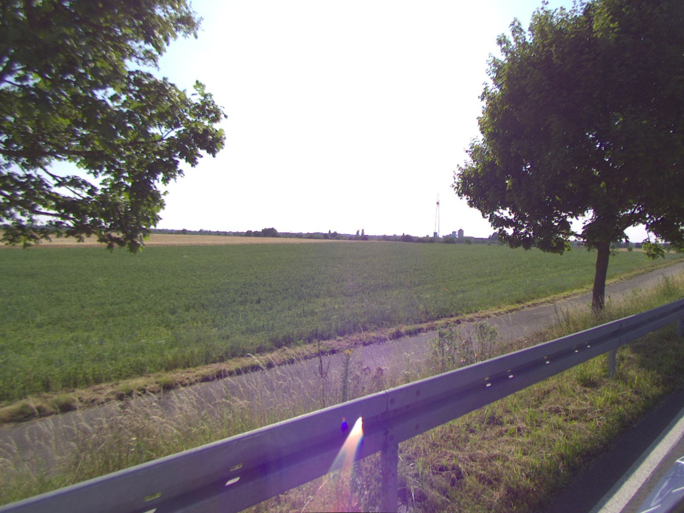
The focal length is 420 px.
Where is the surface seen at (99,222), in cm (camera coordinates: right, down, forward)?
(-251, -34, 444)

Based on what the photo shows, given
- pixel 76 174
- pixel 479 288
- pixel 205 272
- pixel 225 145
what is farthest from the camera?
pixel 205 272

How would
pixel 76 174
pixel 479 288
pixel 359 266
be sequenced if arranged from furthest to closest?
pixel 359 266 > pixel 479 288 > pixel 76 174

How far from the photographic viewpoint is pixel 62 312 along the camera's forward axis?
14.6 m

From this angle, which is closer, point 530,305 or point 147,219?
point 147,219

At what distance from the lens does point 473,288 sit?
2606 cm

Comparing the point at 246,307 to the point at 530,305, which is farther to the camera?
the point at 530,305

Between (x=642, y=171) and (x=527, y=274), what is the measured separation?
85.1ft

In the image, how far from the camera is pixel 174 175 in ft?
13.9

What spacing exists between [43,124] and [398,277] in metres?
26.7

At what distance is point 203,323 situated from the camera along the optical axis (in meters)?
14.4

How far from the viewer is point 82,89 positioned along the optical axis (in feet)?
7.93

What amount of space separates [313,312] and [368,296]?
4.51 m

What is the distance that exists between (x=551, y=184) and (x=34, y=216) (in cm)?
1098

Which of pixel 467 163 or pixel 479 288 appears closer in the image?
pixel 467 163

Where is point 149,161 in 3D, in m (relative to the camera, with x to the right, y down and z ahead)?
(-1.65, -0.78, 3.65)

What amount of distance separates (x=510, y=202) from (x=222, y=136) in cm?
1149

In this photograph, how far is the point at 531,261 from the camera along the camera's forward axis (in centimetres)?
4901

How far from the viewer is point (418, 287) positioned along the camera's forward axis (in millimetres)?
25306

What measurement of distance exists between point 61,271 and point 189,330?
2276cm

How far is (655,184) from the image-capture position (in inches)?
415

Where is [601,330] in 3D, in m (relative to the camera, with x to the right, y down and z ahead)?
(6.11, 1.67, 9.90)

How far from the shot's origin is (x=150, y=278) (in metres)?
27.3
